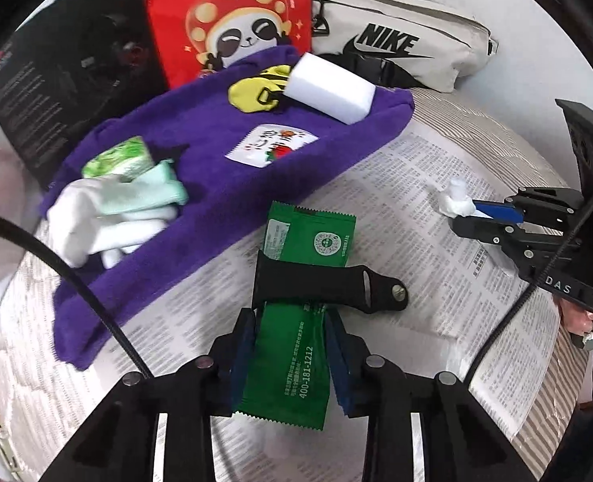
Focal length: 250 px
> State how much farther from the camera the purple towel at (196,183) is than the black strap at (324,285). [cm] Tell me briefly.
Around 6 cm, I think.
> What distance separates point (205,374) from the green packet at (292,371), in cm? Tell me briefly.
Somewhere around 5 cm.
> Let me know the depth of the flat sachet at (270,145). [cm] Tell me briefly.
About 20 cm from the camera.
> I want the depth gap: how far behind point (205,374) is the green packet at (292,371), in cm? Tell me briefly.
It's 4 cm deeper.
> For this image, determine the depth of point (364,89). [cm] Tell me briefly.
Roughly 20 cm.
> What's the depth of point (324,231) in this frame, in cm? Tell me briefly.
Close to 15 cm.
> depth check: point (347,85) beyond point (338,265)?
Yep
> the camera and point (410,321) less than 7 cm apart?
Nope
